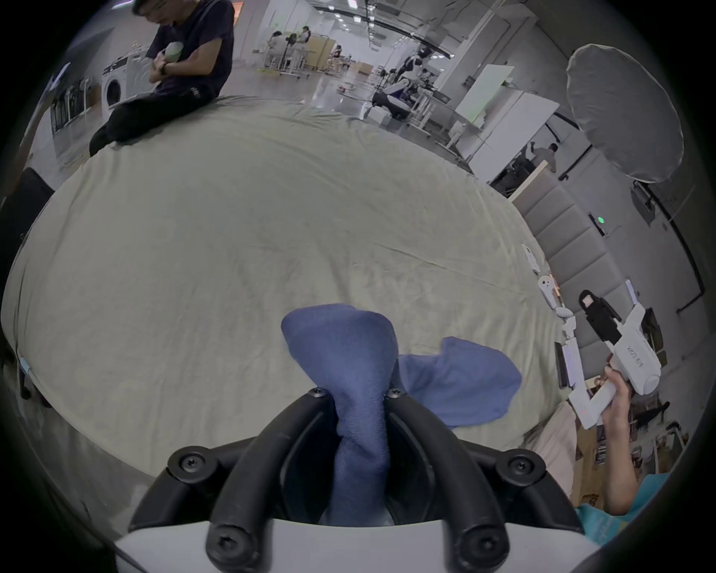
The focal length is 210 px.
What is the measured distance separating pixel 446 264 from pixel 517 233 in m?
0.684

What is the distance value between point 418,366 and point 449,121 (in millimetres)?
5515

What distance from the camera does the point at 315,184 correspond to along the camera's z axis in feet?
1.290

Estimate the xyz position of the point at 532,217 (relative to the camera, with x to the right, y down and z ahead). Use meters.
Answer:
(0.997, -0.400, 0.903)

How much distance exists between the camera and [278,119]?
51.7cm

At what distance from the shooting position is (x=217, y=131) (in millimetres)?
392

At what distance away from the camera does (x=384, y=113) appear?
90.00 inches

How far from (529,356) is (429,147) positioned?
327.9 centimetres

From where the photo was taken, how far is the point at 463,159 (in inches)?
116.15

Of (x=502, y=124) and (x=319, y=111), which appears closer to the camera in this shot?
(x=319, y=111)

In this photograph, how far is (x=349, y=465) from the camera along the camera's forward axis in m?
0.075

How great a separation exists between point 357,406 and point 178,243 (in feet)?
1.031

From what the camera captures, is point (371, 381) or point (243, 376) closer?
point (371, 381)

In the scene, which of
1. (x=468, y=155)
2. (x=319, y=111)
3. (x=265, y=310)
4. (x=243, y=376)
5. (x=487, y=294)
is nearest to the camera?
(x=243, y=376)

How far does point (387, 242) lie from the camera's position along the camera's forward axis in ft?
1.254

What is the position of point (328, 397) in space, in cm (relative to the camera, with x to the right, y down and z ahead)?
(-1.4, 5.2, 9.2)

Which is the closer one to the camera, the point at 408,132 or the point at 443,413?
the point at 443,413

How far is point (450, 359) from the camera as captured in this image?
0.303 metres

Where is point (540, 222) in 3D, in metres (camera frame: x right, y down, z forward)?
(1.005, -0.360, 0.854)

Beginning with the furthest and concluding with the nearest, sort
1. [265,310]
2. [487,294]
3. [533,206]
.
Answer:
[533,206], [487,294], [265,310]

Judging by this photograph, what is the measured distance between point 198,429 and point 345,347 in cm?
19.8

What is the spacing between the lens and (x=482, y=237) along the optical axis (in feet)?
1.911

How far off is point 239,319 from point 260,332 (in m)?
0.030
